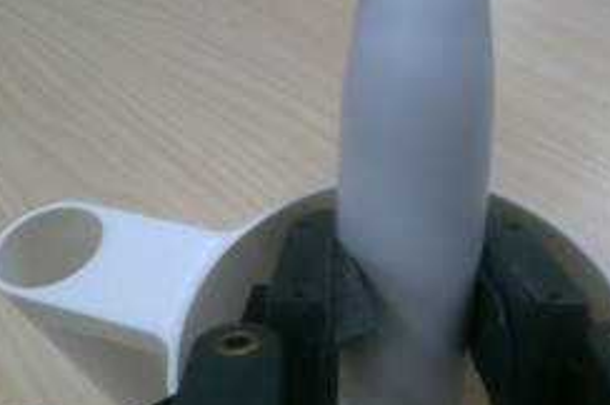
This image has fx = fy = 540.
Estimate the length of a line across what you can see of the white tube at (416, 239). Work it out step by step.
True span ≈ 2.2 cm
Endpoints: (340, 236), (480, 243)
Span in the image = √((480 - 340)² + (243 - 236)²) = 140 px
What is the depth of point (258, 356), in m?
0.07
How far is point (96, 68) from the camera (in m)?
0.32
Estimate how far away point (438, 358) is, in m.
0.09
